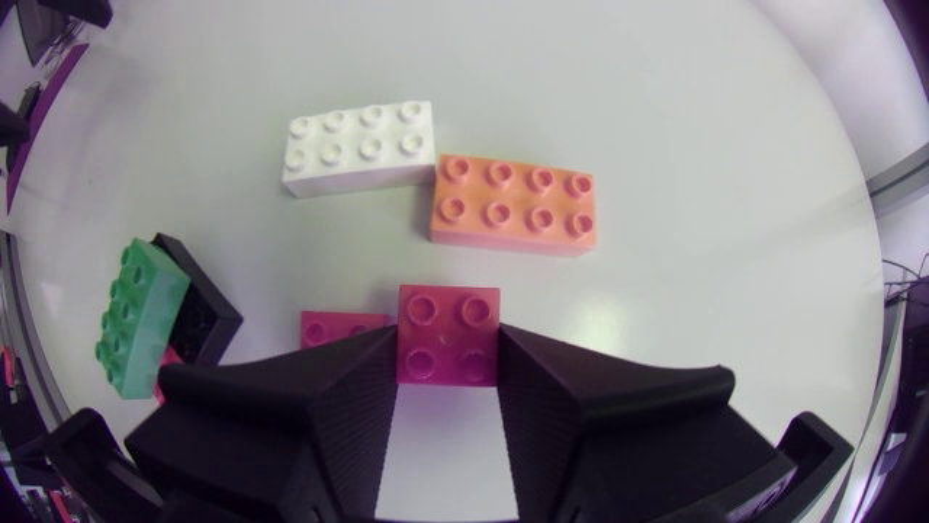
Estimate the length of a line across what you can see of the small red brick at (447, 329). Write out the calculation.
Real span ≈ 3.1 cm
Edges: (445, 384), (449, 286)
Span in the image = √((449 − 445)² + (384 − 286)²) = 98 px
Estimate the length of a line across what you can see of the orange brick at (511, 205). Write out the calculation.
Real span ≈ 6.1 cm
Edges: (432, 197), (594, 214)
Span in the image = √((594 − 432)² + (214 − 197)²) = 163 px
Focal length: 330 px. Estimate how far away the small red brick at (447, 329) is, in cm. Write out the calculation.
Distance = focal length × real span / span in the image = 330 × 3.1 / 98 = 10.4 cm
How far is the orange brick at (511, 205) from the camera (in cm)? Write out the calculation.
Distance = focal length × real span / span in the image = 330 × 6.1 / 163 = 12.3 cm
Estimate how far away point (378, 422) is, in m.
0.078
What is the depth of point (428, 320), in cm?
9.7
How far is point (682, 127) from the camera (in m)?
0.156
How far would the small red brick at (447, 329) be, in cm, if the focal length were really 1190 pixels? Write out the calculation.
Distance = focal length × real span / span in the image = 1190 × 3.1 / 98 = 37.6 cm
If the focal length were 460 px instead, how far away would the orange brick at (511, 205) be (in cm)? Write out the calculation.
Distance = focal length × real span / span in the image = 460 × 6.1 / 163 = 17.2 cm
